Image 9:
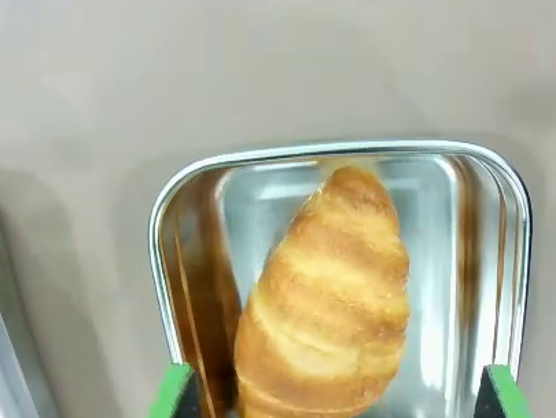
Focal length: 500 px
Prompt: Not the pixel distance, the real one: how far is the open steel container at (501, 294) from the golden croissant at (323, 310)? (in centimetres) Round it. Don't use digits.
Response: seven centimetres

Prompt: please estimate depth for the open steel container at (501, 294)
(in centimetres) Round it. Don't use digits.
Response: seventeen centimetres

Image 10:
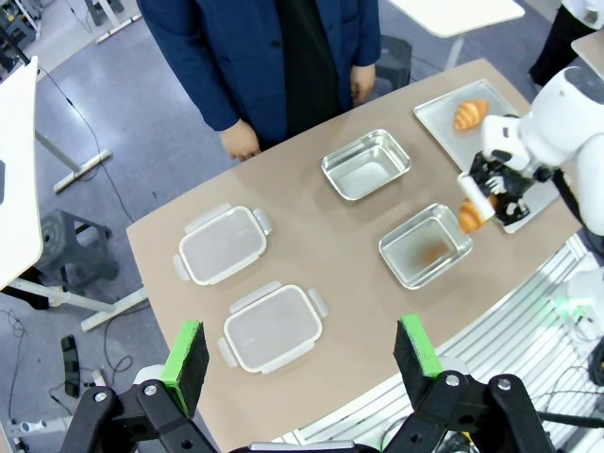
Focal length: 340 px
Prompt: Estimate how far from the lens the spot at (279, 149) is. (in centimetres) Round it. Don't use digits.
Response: eighty-three centimetres

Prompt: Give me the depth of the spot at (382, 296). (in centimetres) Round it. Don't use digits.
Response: seventy centimetres

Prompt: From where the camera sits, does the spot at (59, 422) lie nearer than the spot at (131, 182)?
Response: yes

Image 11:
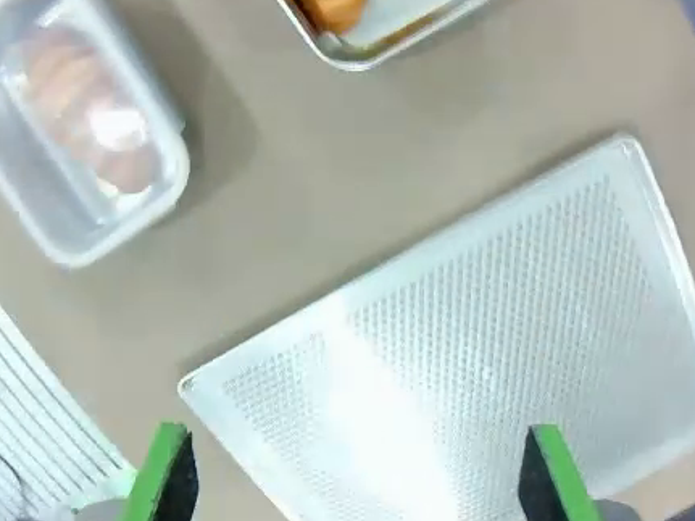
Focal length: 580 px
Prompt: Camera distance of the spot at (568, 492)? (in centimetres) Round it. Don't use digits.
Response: ten centimetres

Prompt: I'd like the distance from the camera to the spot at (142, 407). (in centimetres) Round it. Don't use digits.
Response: forty-nine centimetres

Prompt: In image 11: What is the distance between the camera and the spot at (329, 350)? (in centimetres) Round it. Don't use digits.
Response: forty-five centimetres

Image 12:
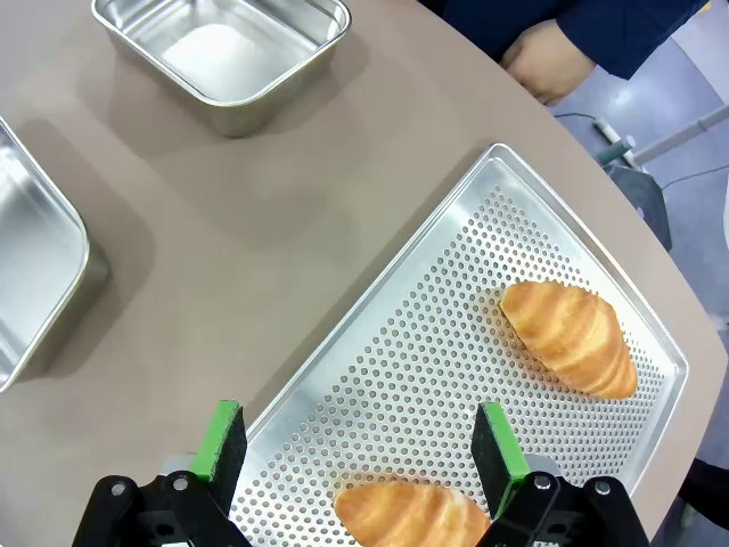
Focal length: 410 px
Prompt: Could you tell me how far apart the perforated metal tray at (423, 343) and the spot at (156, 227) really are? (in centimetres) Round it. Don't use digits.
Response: twenty centimetres

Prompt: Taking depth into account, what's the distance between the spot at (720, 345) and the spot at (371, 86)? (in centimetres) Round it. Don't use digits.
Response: forty-eight centimetres

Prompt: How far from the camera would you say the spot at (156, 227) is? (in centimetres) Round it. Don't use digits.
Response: twenty-five centimetres

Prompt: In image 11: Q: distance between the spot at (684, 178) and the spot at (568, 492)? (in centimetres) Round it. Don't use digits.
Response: thirty-seven centimetres

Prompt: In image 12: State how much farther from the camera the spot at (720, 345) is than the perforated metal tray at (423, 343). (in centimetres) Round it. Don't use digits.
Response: eight centimetres

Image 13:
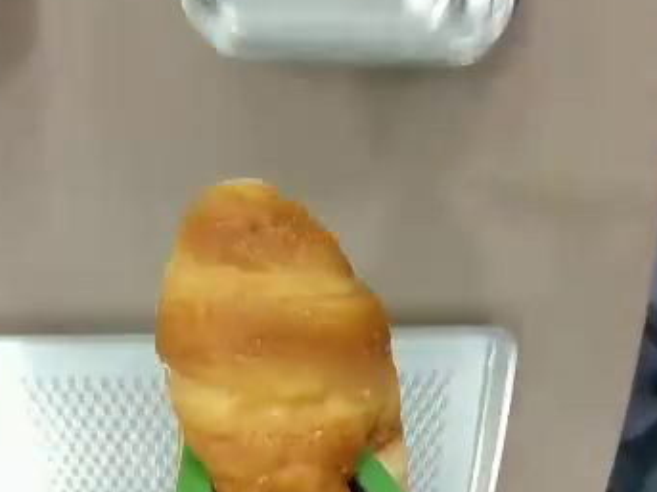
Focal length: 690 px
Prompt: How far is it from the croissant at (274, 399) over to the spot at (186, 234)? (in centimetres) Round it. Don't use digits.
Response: three centimetres

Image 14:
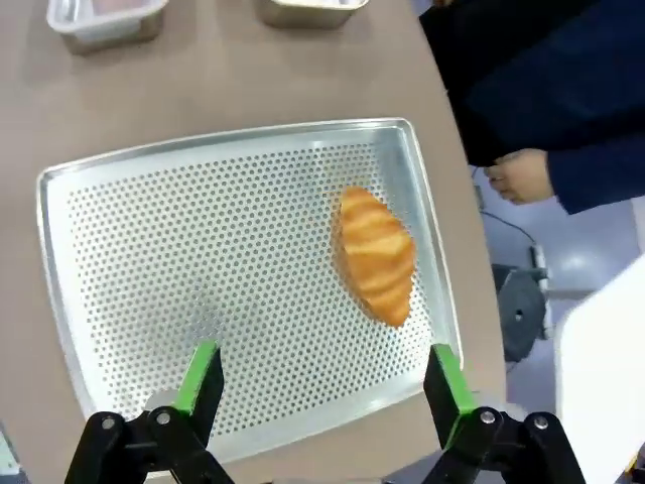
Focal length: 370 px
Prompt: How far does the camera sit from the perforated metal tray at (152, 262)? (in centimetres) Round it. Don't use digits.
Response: thirty-one centimetres

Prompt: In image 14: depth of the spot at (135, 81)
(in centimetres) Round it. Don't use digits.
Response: thirty-one centimetres

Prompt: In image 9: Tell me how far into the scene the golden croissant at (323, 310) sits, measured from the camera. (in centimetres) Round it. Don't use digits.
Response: seventeen centimetres

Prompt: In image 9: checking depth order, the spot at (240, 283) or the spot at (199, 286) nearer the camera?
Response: the spot at (199, 286)

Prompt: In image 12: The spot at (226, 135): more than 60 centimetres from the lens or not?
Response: no

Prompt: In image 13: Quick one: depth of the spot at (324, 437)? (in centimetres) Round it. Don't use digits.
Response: twelve centimetres

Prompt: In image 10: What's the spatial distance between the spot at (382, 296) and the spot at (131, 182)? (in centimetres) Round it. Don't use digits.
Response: one hundred seventy-four centimetres

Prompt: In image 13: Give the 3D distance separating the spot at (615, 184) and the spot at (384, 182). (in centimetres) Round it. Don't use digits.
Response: twelve centimetres

